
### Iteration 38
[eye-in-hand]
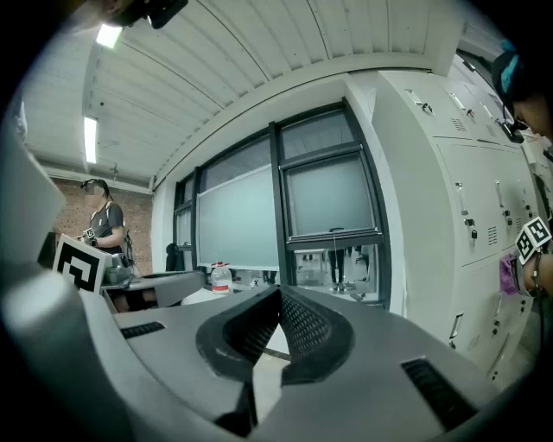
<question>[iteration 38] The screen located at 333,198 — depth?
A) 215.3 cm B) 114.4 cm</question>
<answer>B)</answer>

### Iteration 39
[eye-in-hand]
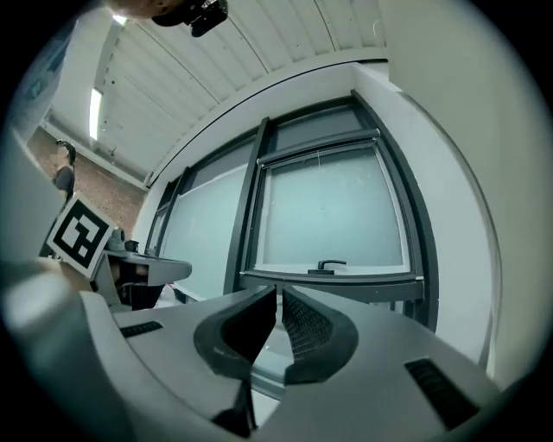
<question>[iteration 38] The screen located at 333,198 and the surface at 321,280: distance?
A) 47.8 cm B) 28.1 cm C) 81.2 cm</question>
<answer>C)</answer>
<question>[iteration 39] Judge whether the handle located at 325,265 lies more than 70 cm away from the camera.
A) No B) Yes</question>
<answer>A)</answer>
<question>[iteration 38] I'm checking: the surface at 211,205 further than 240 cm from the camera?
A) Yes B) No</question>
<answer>B)</answer>
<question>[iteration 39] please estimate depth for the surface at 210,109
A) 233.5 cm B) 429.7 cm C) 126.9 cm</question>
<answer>C)</answer>
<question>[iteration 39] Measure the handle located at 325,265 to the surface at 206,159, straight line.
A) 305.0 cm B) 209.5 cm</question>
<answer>B)</answer>
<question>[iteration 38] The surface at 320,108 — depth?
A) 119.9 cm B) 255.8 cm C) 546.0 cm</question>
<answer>A)</answer>
